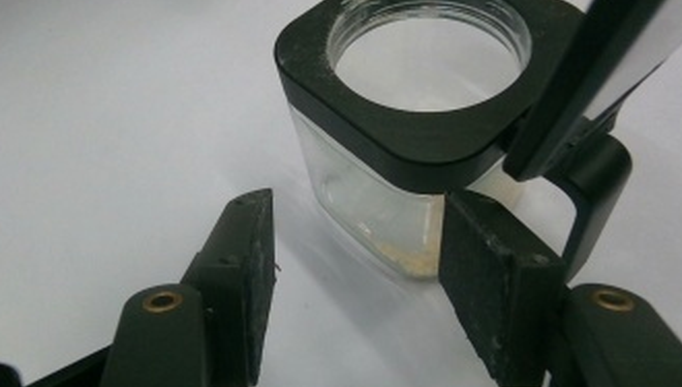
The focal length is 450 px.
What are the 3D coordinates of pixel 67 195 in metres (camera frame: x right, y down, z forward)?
(-0.140, 0.001, 0.223)

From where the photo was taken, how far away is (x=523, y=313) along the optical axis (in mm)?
74

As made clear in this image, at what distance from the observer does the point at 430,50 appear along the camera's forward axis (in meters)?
0.178

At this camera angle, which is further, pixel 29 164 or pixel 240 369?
pixel 29 164

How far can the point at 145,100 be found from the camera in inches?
9.93

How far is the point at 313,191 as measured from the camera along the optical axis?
0.201m

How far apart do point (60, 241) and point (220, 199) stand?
0.261 ft

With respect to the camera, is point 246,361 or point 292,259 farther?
point 292,259

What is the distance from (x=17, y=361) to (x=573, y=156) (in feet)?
0.714

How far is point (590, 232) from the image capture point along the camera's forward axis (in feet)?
0.396

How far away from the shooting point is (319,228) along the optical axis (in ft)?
0.641

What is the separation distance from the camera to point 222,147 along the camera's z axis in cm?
22.7

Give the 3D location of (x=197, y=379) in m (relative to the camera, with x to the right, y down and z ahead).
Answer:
(-0.017, 0.022, 0.051)

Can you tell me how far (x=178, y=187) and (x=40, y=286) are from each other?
76 millimetres

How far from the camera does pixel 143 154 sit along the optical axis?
231 mm

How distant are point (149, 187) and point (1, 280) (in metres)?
0.079

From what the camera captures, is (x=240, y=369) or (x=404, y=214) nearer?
(x=240, y=369)

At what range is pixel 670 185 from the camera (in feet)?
0.618

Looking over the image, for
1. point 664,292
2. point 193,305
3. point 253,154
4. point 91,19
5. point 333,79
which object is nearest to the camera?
point 193,305

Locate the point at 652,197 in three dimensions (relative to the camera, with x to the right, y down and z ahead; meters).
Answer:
(0.126, 0.002, 0.187)

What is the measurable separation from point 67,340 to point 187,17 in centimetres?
20.6

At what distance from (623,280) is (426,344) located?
0.077 meters

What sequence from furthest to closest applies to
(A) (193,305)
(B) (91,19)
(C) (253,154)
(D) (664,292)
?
(B) (91,19) → (C) (253,154) → (D) (664,292) → (A) (193,305)
